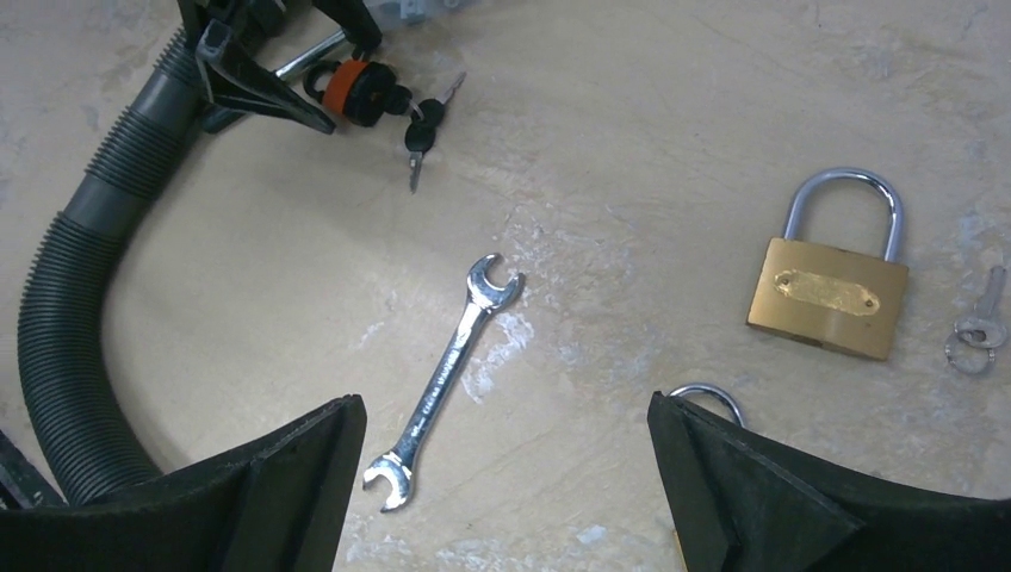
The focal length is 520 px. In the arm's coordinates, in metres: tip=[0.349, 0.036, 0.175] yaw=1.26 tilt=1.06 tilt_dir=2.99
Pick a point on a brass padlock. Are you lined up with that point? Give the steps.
Brass padlock: pixel (829, 297)
Going straight down, the gripper lands at: (587, 437)
Error right in the image ≈ 0.131 m
Error up in the image ≈ 0.065 m
Image right, in the arm's axes = (cos(yaw), sin(yaw)) = (cos(1.26), sin(1.26)) = (0.306, 0.952)
Image up, in the arm's axes = (-sin(yaw), cos(yaw)) = (-0.952, 0.306)
Move = error right · image right + error up · image up = 0.131 · (0.306, 0.952) + 0.065 · (-0.952, 0.306) = (-0.022, 0.145) m
New position = tip + move = (0.349, 0.036) + (-0.022, 0.145) = (0.327, 0.181) m
Distance to move = √((-0.022)² + 0.145²) = 0.147 m
Lined up (within 0.02 m)? 0.147 ≥ 0.02, so no
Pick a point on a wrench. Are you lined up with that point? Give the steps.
Wrench: pixel (447, 374)
Going straight down, the gripper lands at: (587, 437)
Error right in the image ≈ -0.085 m
Error up in the image ≈ 0.039 m
Image right, in the arm's axes = (cos(yaw), sin(yaw)) = (cos(1.26), sin(1.26)) = (0.306, 0.952)
Image up, in the arm's axes = (-sin(yaw), cos(yaw)) = (-0.952, 0.306)
Move = error right · image right + error up · image up = -0.085 · (0.306, 0.952) + 0.039 · (-0.952, 0.306) = (-0.063, -0.069) m
New position = tip + move = (0.349, 0.036) + (-0.063, -0.069) = (0.286, -0.033) m
Distance to move = √((-0.063)² + (-0.069)²) = 0.093 m
Lined up (within 0.02 m)? 0.093 ≥ 0.02, so no
